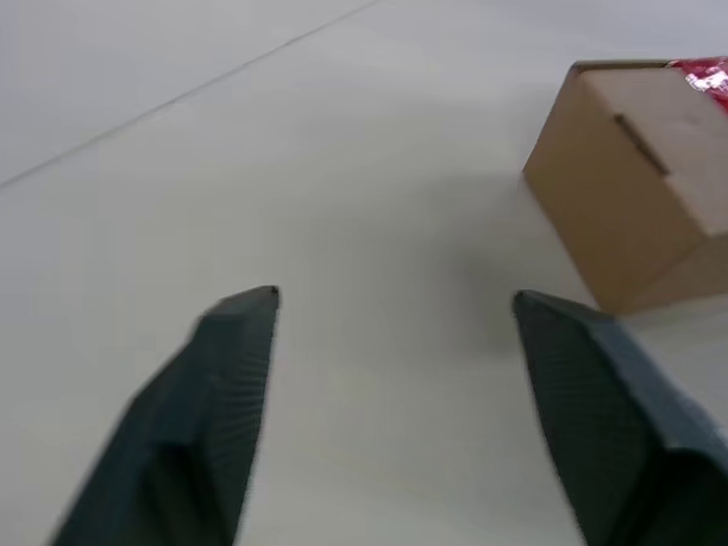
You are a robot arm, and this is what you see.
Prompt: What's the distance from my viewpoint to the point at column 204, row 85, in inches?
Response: 10.6

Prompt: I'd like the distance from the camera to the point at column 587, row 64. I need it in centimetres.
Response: 20.8

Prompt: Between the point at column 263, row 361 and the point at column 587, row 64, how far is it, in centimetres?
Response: 20.3

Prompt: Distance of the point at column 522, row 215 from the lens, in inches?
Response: 9.1

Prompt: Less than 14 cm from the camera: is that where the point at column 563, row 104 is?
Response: nope

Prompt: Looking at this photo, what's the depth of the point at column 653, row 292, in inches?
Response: 7.5

